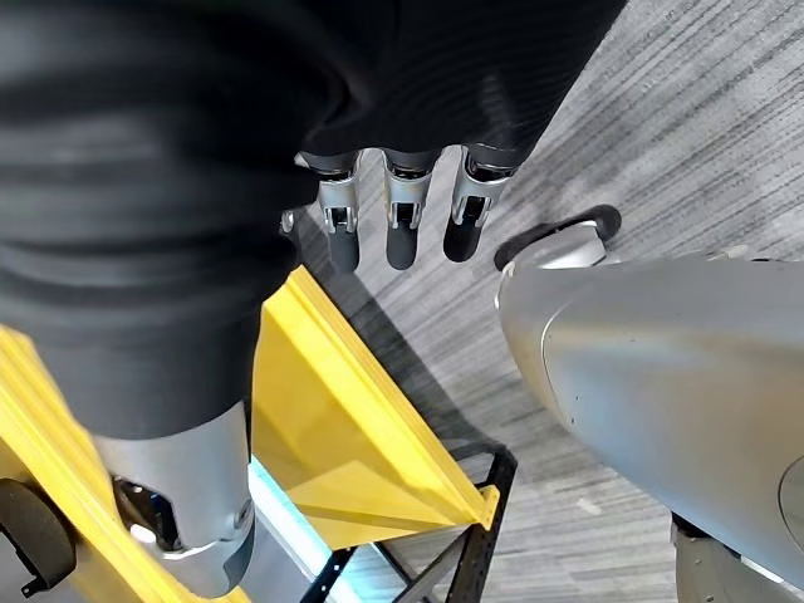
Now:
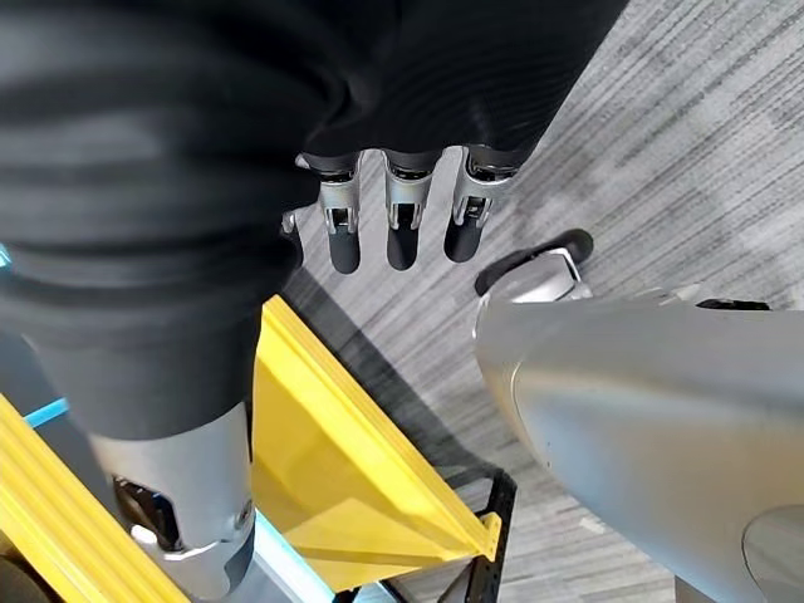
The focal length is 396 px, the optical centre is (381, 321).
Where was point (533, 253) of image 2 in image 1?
[557, 227]
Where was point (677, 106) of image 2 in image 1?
[724, 79]
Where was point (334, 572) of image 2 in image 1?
[333, 530]
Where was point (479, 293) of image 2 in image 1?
[498, 266]
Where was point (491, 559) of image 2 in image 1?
[487, 528]
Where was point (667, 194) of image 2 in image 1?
[704, 173]
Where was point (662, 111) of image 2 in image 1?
[707, 83]
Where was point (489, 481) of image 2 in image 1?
[490, 456]
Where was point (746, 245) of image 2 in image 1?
[780, 232]
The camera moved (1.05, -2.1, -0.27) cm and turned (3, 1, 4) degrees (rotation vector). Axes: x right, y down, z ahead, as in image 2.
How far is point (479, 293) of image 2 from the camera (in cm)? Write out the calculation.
Same point in image 1: (498, 266)
Lens distortion: small
Corrected for the turn = (498, 266) rotated by (-3, -1, -4) degrees = (486, 280)
Shift in y = 280 - 293 = -13 px
Pixels from centre = 280 - 321 = -41 px
Depth = (focal length * move down - pixels from centre * move ahead) / shift = (396 * (-2.1) - (-41) * (-0.27)) / (-13) = (-831.6 - 11.07) / (-13) = -842.67 / (-13) = 64.8 cm
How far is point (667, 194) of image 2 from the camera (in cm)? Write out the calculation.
Same point in image 1: (704, 173)
Lens distortion: small
Corrected for the turn = (704, 173) rotated by (-3, -1, -4) degrees = (677, 177)
Shift in y = 177 - 194 = -17 px
Pixels from centre = 177 - 321 = -144 px
Depth = (focal length * move down - pixels from centre * move ahead) / shift = (396 * (-2.1) - (-144) * (-0.27)) / (-17) = (-831.6 - 38.88) / (-17) = -870.48 / (-17) = 51.2 cm
